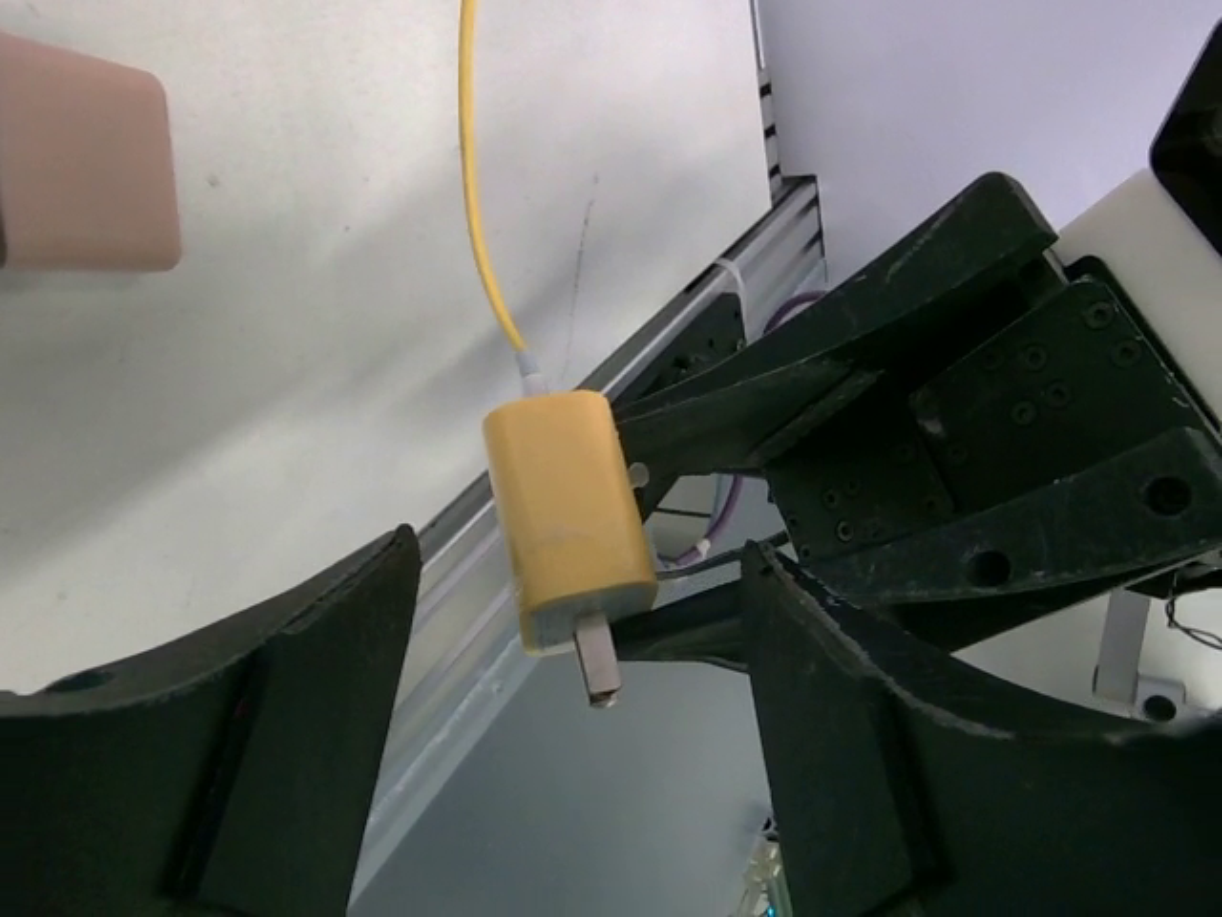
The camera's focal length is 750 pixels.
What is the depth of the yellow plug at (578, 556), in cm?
14.7
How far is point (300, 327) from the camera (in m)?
0.236
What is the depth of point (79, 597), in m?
0.191
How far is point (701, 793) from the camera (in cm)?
55.2
